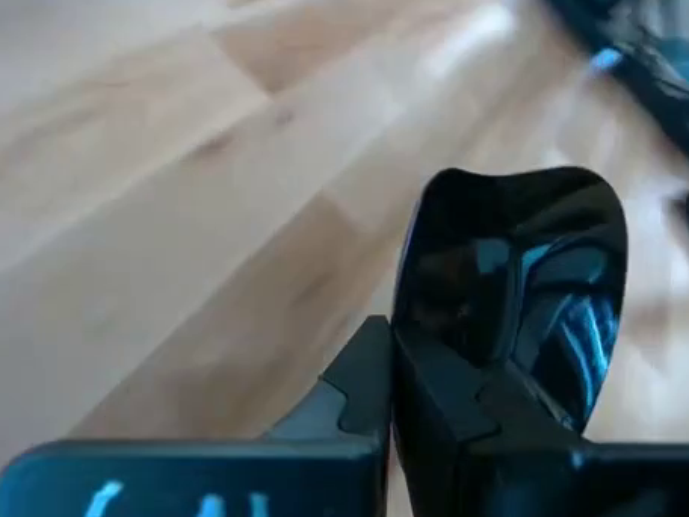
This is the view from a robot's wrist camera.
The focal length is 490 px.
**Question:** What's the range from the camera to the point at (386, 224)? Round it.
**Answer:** Roughly 23 centimetres.

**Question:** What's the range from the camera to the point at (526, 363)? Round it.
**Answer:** Roughly 13 centimetres.

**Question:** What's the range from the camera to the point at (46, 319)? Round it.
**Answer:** Roughly 14 centimetres.

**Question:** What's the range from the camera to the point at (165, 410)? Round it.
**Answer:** Roughly 15 centimetres.

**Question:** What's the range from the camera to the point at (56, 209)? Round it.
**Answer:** Roughly 15 centimetres.

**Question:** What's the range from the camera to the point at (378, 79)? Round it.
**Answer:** Roughly 27 centimetres.

